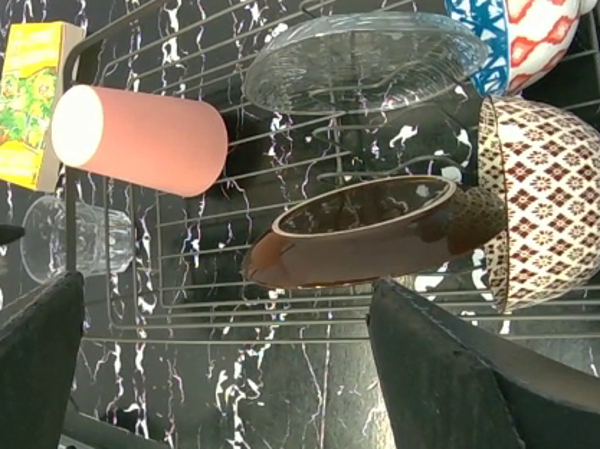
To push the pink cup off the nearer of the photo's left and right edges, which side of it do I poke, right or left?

right

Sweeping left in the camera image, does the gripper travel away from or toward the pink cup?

toward

